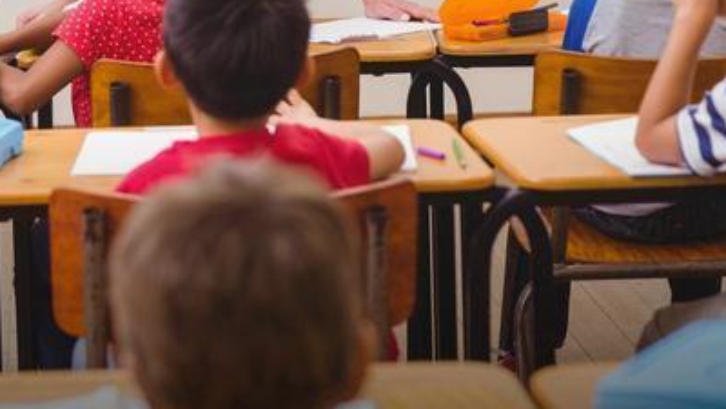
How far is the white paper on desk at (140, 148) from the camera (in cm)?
258.2
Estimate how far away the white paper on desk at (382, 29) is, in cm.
353.1
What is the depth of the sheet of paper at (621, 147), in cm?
252.3
